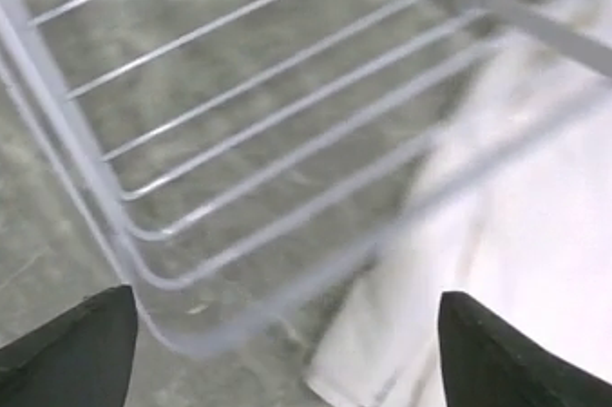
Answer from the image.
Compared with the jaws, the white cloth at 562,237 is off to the right.
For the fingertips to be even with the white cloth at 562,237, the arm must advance 8 inches.
